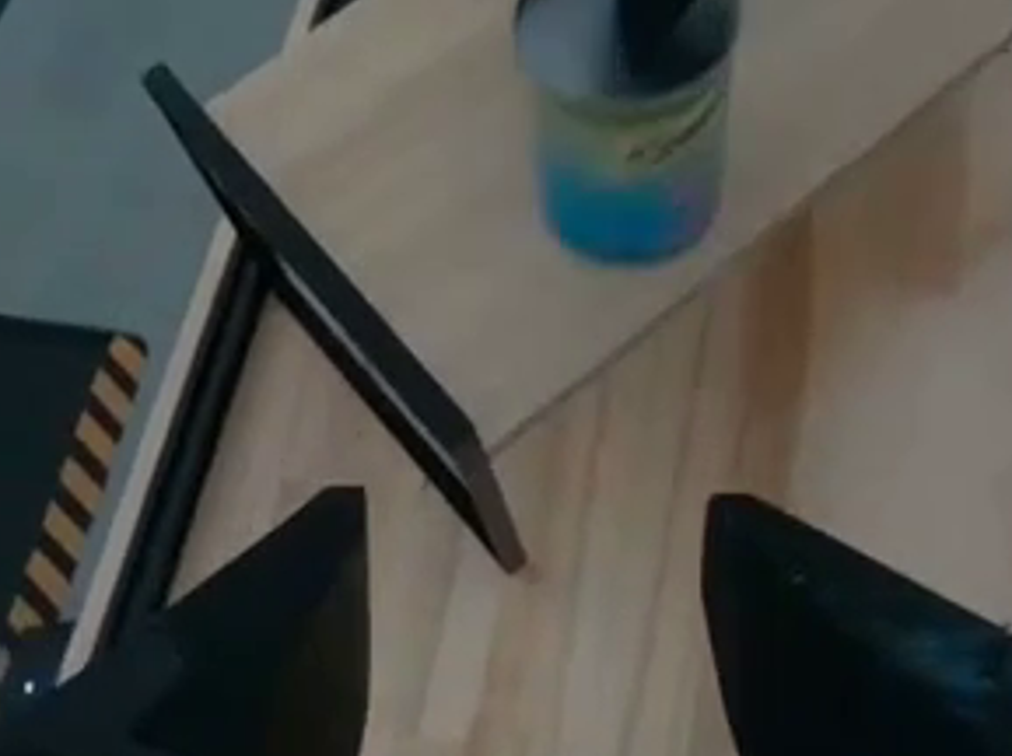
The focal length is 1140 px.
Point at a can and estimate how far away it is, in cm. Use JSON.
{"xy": [632, 124], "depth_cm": 33.8}
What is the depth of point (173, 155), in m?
1.66
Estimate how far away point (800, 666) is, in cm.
8.4
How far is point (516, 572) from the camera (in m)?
0.52
